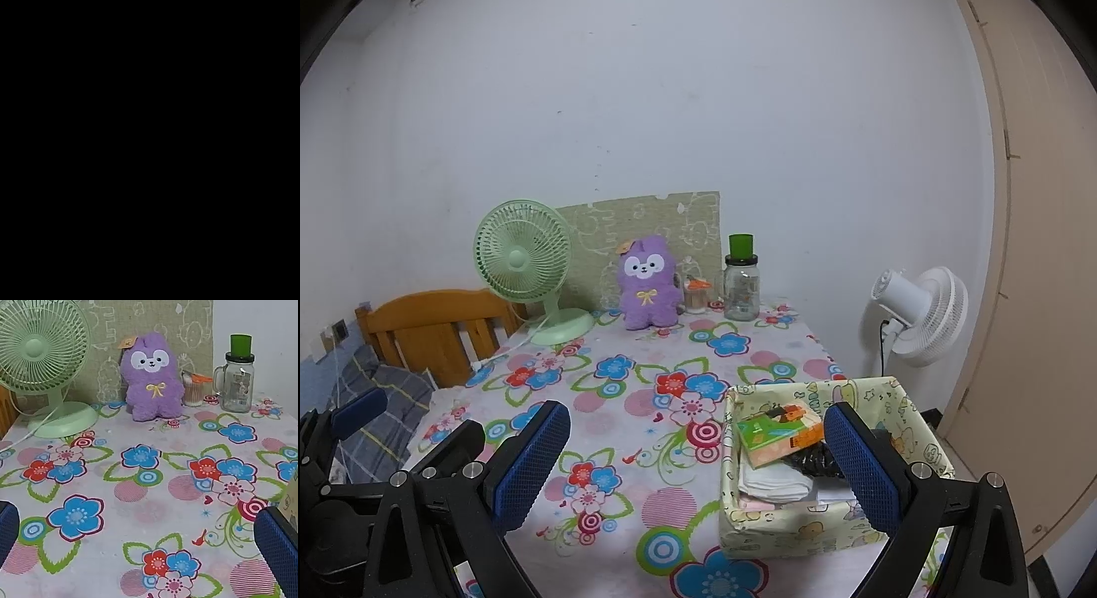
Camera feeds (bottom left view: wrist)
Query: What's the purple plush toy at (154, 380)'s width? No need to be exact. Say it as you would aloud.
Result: Thirteen centimetres
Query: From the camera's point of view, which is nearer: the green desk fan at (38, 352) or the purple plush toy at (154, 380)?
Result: The green desk fan
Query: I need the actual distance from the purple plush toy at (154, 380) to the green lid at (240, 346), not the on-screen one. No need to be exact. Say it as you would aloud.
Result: Twenty-two centimetres
